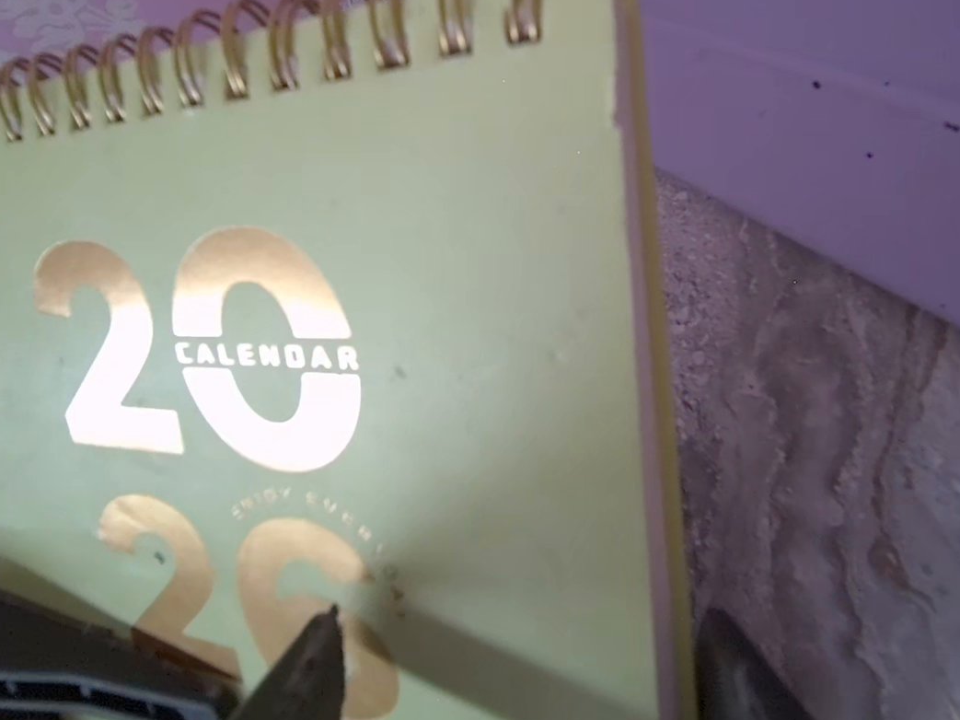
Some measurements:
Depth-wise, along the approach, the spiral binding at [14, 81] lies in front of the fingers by 0.044m.
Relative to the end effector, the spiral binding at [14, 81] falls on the left.
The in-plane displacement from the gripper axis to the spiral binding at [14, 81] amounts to 0.083m left and 0.071m up.
